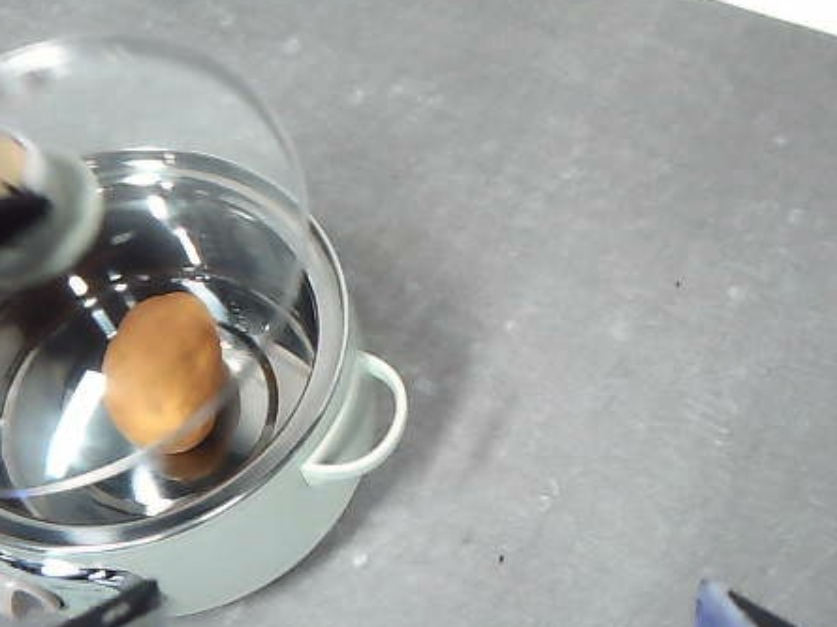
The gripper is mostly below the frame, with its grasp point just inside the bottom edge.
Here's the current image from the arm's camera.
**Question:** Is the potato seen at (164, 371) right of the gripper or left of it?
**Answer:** left

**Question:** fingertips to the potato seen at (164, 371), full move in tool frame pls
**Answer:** 0.141 m left / 0.058 m down / 0.317 m forward

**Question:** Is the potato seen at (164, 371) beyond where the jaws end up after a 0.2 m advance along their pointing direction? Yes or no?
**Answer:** Yes

